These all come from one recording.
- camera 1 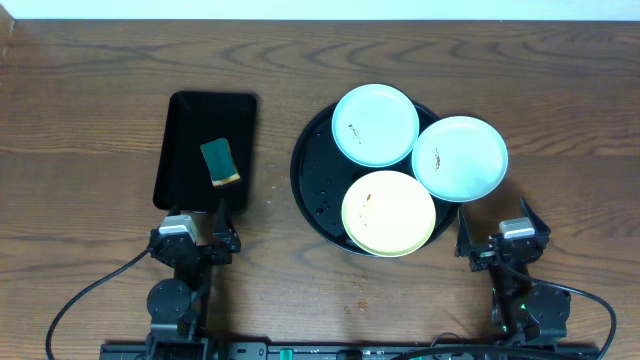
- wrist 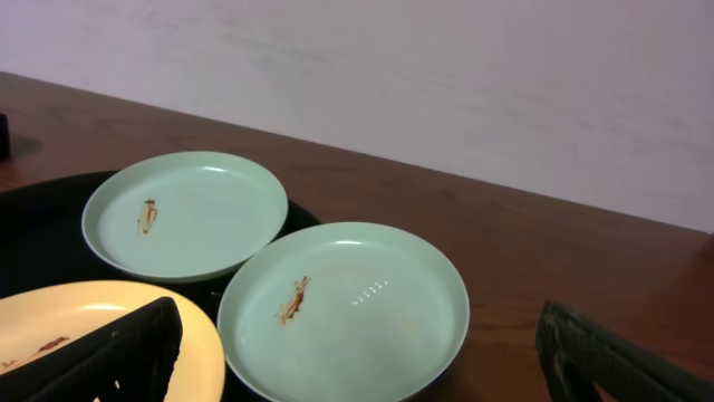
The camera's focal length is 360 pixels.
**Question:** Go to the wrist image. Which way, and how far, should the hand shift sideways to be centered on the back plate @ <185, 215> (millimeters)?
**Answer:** left: 170 mm

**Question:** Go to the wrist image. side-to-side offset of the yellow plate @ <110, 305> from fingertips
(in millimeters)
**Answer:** left: 174 mm

